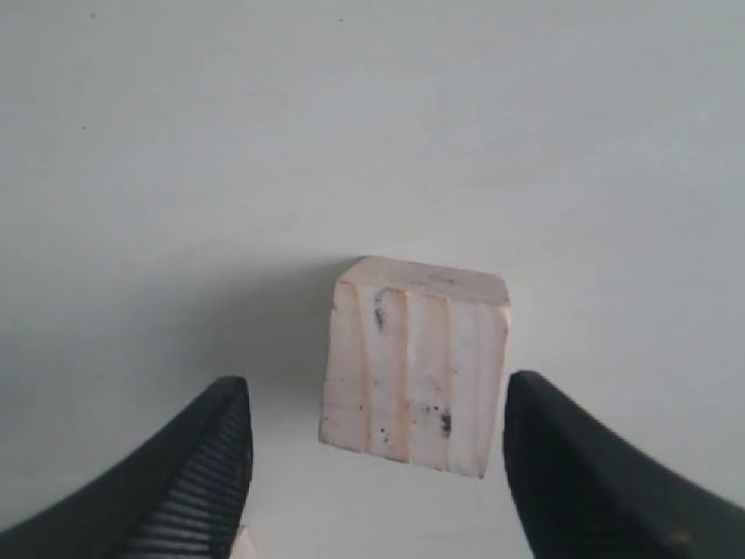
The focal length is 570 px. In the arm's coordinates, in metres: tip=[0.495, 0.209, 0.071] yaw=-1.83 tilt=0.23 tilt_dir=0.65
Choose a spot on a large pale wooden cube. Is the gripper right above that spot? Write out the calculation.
Large pale wooden cube: at (417, 328)
Where the gripper would land: (400, 346)
Gap right in the image ≈ 0.005 m
Gap up in the image ≈ 0.005 m
Image right, in the arm's axes = (cos(yaw), sin(yaw)) = (cos(-1.83), sin(-1.83)) = (-0.256, -0.967)
Image up, in the arm's axes = (-sin(yaw), cos(yaw)) = (0.967, -0.256)
Move = gap right × image right + gap up × image up = 0.005 × (-0.256, -0.967) + 0.005 × (0.967, -0.256) = (0.004, -0.006) m
New position = tip + move = (0.495, 0.209) + (0.004, -0.006) = (0.499, 0.203) m
Length of the move = √(0.004² + (-0.006)²) = 0.007 m
Lined up (within 0.02 m)? 0.007 < 0.02, so yes
